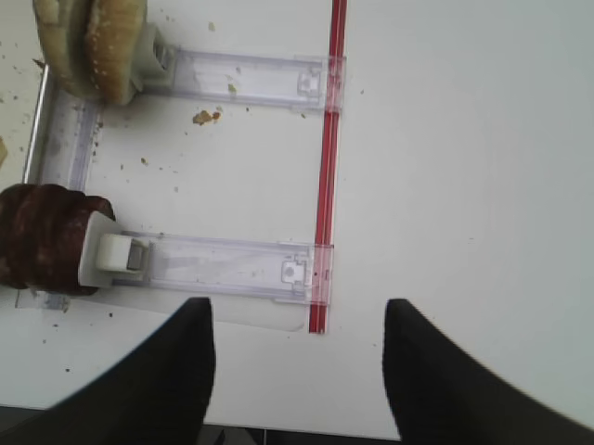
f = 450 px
Question: Could you estimate how far the spot at (300, 61) is from the camera? A rough figure will do.
Answer: Close to 32 cm.

Question: What's the camera depth reading for the spot at (324, 194)? A rough figure will do.
Answer: Approximately 30 cm.

Question: is the spot at (273, 159) more distant from the lens than the spot at (124, 61)
(Y/N)
Answer: Y.

Question: How far from the camera would you say the spot at (334, 78) is? A rough figure will do.
Answer: I'd estimate 32 cm.

Question: Depth to the spot at (249, 194), please. A rough figure will do.
Answer: Roughly 30 cm.

Question: Let me know the depth of the spot at (453, 113). A rough figure will do.
Answer: Estimated at 32 cm.

Question: The spot at (273, 159) is how far from the spot at (249, 194)? A rough figure will do.
Answer: I'd say 3 cm.

